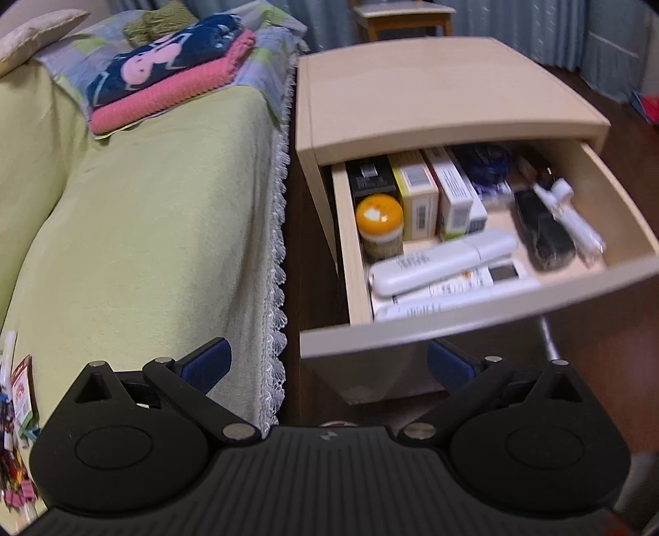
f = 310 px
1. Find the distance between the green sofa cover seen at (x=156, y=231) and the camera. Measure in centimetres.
It's about 35.7 cm away.
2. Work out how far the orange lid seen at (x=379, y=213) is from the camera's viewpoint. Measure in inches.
That's 10.5 in.
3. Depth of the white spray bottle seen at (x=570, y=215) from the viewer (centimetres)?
Roughly 28.5 cm from the viewpoint.
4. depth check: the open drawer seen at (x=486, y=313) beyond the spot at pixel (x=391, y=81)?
No.
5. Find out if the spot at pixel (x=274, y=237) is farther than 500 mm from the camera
Yes.
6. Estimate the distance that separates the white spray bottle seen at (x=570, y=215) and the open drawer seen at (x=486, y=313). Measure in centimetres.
The distance is about 26.0 cm.
